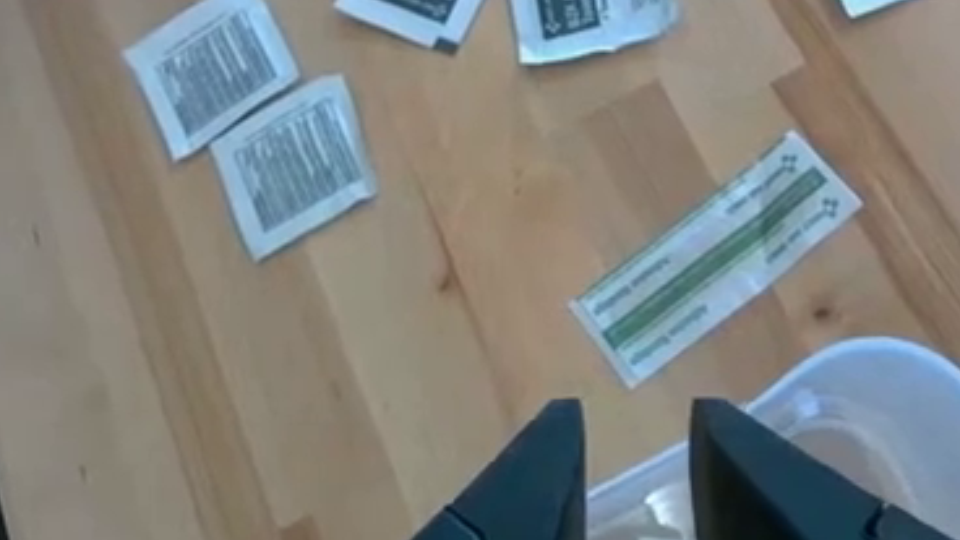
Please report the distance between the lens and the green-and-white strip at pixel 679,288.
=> The green-and-white strip at pixel 679,288 sits about 27 centimeters away.
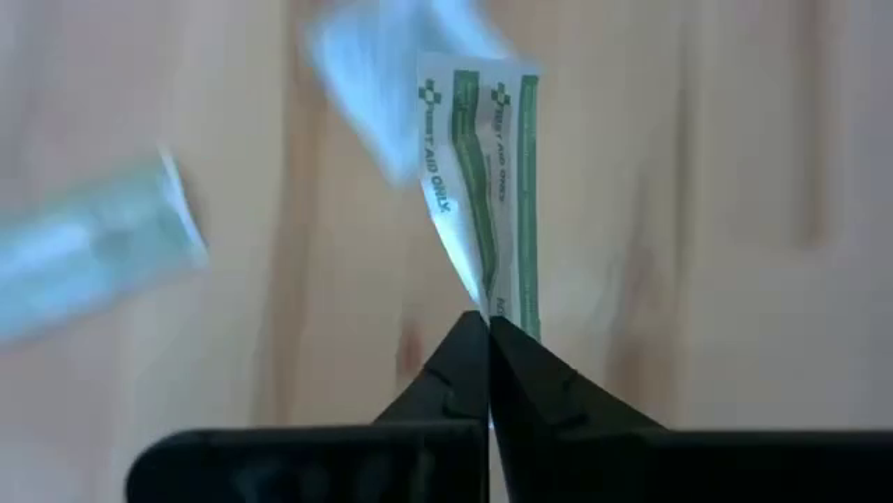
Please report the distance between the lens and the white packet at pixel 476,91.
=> The white packet at pixel 476,91 sits about 10 centimeters away.
